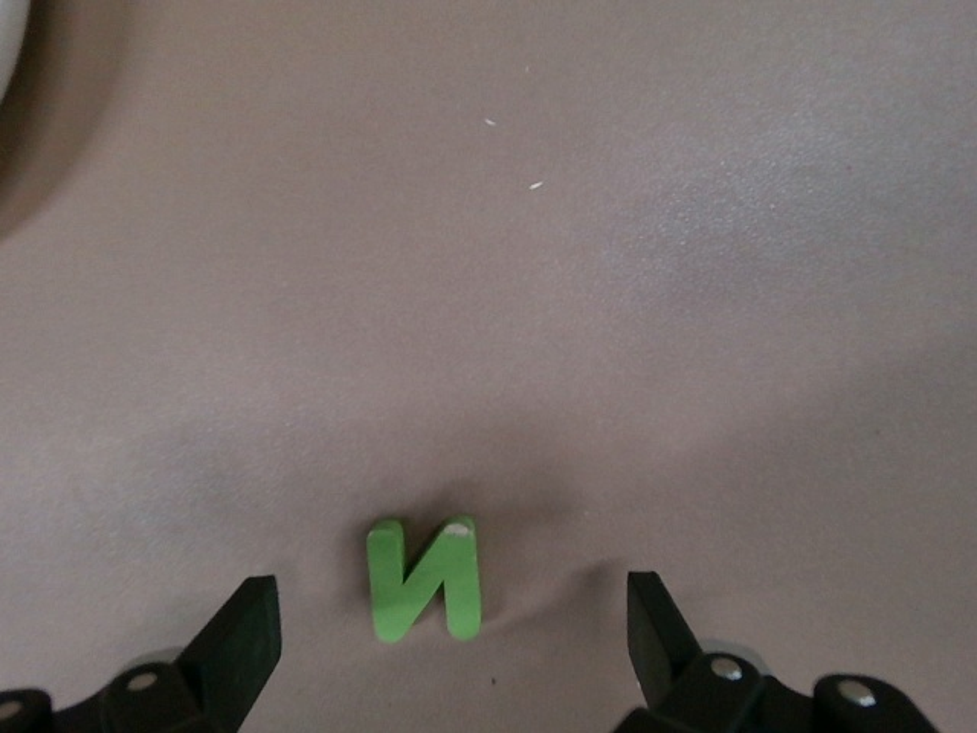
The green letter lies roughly 0.8 centimetres from the fingertips.
